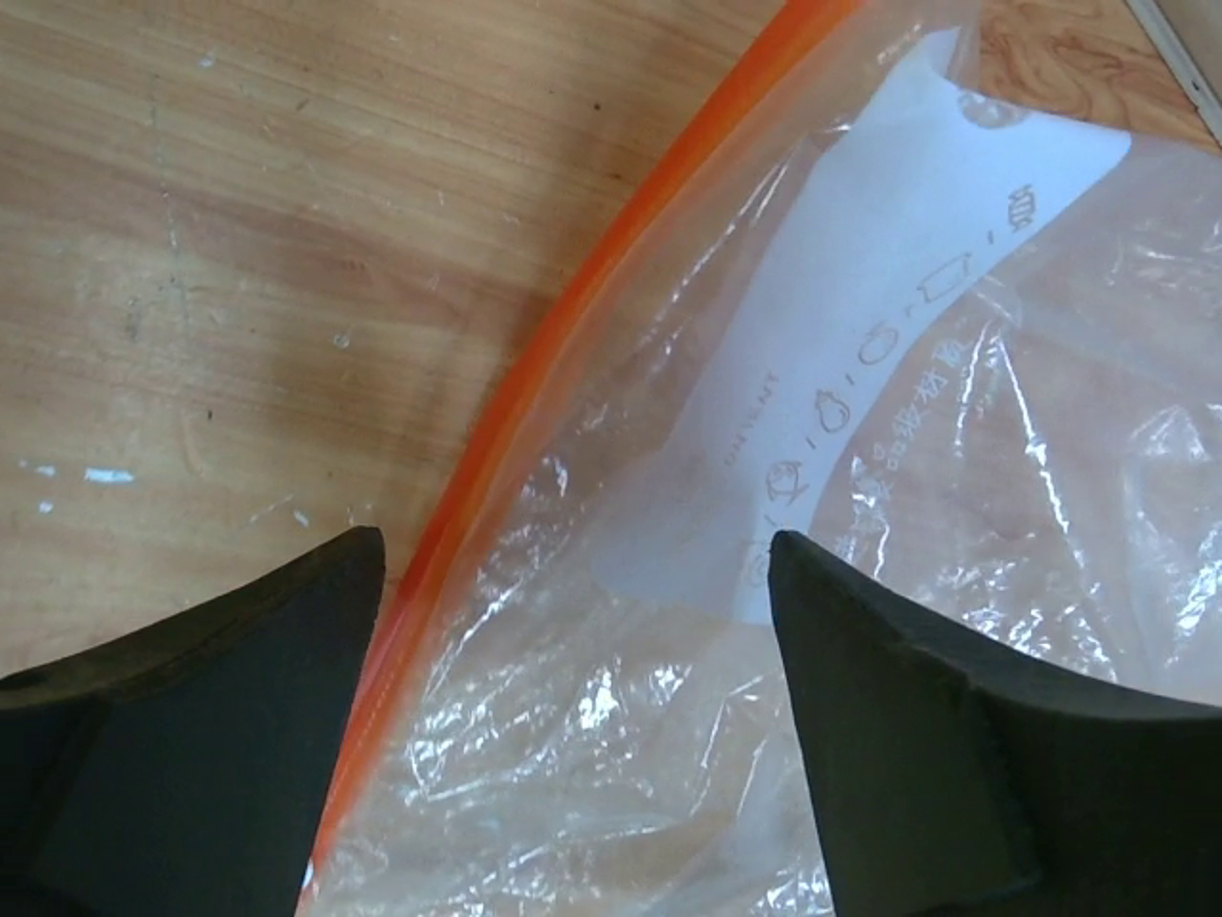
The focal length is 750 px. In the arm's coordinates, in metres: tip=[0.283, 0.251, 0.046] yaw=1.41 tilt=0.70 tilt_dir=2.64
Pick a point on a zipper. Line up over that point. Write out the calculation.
Zipper: at (499, 411)
Where the gripper would land: (542, 509)
Gap right in the image ≈ -0.010 m
Gap up in the image ≈ 0.024 m
Image right, in the arm's axes = (cos(yaw), sin(yaw)) = (cos(1.41), sin(1.41)) = (0.160, 0.987)
Image up, in the arm's axes = (-sin(yaw), cos(yaw)) = (-0.987, 0.160)
Move = gap right · image right + gap up · image up = -0.010 · (0.160, 0.987) + 0.024 · (-0.987, 0.160) = (-0.025, -0.006) m
New position = tip + move = (0.283, 0.251) + (-0.025, -0.006) = (0.258, 0.245) m
Distance to move = √((-0.025)² + (-0.006)²) = 0.026 m
Lined up to begin with (within 0.02 m)? 0.026 ≥ 0.02, so no
